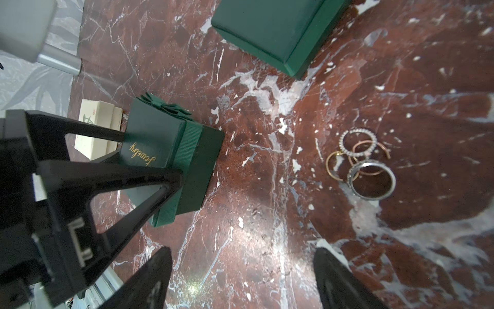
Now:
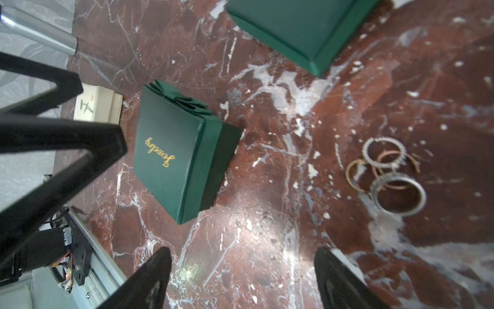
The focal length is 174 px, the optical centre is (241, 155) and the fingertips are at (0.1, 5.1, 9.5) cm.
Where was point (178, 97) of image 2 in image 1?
[164, 104]
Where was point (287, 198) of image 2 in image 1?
[274, 193]
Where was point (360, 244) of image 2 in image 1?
[343, 232]
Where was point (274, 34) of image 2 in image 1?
[252, 43]
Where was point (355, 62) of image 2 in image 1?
[328, 63]
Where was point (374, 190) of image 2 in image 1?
[350, 178]
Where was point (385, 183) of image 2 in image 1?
[360, 171]
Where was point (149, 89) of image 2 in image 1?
[138, 100]
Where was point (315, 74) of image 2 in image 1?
[291, 75]
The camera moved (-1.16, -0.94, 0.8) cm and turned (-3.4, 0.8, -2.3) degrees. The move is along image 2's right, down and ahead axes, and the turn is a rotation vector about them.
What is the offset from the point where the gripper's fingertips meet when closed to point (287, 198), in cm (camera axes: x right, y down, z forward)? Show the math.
In image 1: (274, 193)
Lens distortion: small
Without the rotation = (274, 193) rotated by (3.4, -0.8, 2.3) degrees = (270, 183)
Disparity in x = 270 - 287 = -17 px
Pixels from centre = 270 - 241 = 29 px
Depth = (focal length × move right - pixels from centre × move ahead) / disparity = (174 × (-1.16) - 29 × 0.8) / (-17) = (-201.84 - 23.2) / (-17) = -225.04 / (-17) = 13.2 cm
Right of the camera ≈ 3.5 cm
Down from the camera ≈ 3.0 cm
From the fingertips = (right, down, depth) - fingertips = (3.5, 3.0, 13.2) - (0.1, 5.1, 9.5) = (3.4, -2.1, 3.7) cm
Between the fingers? no
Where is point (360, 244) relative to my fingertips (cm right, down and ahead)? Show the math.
In image 1: (343, 232)
Lens distortion: small
Without the rotation = (343, 232) rotated by (3.4, -0.8, 2.3) degrees = (334, 223)
Disparity in x = 334 - 360 = -26 px
Pixels from centre = 334 - 241 = 93 px
Depth = (focal length × move right - pixels from centre × move ahead) / disparity = (174 × (-1.16) - 93 × 0.8) / (-26) = (-201.84 - 74.4) / (-26) = -276.24 / (-26) = 10.6 cm
Right of the camera ≈ 7.3 cm
Down from the camera ≈ 5.1 cm
From the fingertips = (right, down, depth) - fingertips = (7.3, 5.1, 10.6) - (0.1, 5.1, 9.5) = (7.2, 0.0, 1.1) cm
Between the fingers? no
